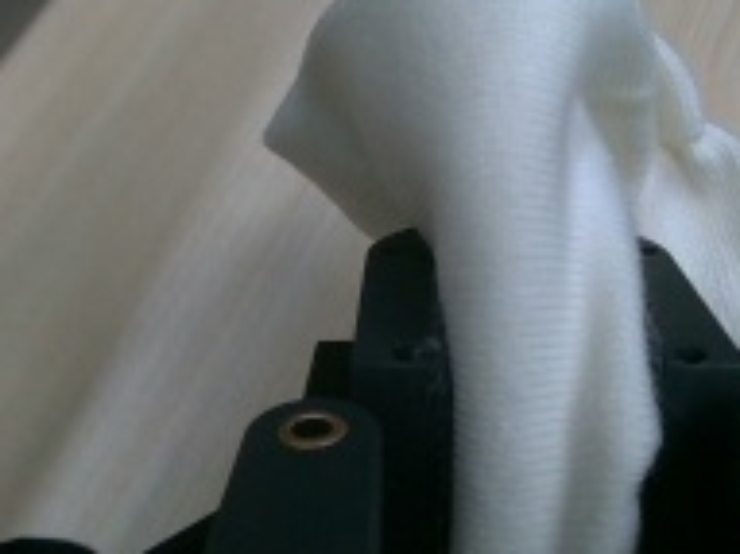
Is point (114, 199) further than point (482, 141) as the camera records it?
Yes

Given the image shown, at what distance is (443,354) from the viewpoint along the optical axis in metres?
0.079

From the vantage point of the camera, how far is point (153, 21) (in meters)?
0.162

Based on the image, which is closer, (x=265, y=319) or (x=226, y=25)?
(x=265, y=319)

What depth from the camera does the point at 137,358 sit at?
13.6 cm

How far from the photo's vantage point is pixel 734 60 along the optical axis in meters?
0.169

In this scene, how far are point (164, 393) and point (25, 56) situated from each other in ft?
0.228

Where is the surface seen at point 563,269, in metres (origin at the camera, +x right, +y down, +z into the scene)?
(0.018, -0.001, 0.077)

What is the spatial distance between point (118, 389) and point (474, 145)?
0.079m

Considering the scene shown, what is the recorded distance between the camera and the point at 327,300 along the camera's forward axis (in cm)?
14.2

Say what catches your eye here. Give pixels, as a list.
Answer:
- soft white cloth [567, 184]

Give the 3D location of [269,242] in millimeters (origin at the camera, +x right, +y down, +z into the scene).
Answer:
(-17, -6, 145)

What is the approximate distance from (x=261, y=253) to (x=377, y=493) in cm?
8.5

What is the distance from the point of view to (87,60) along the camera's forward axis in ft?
0.516

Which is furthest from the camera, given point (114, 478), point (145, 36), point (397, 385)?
point (145, 36)

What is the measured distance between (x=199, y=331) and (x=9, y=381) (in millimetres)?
29

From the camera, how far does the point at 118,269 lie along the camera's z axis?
0.464ft

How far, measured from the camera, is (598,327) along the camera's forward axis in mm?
77
